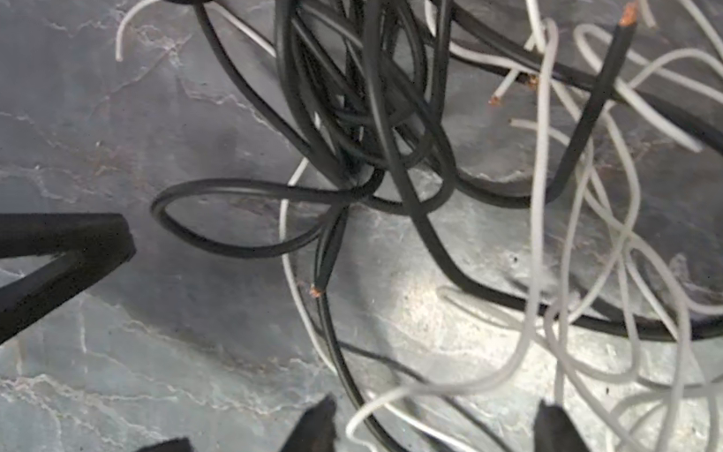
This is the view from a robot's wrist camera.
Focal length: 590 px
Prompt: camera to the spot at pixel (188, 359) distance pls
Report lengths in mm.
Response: About 225 mm.

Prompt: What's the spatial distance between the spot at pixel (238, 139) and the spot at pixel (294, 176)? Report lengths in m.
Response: It's about 0.033 m.

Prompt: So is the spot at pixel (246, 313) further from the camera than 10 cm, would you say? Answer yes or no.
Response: yes

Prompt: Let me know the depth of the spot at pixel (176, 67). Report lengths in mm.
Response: The spot at pixel (176, 67) sits about 203 mm away.

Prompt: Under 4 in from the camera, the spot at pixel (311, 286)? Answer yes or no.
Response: no

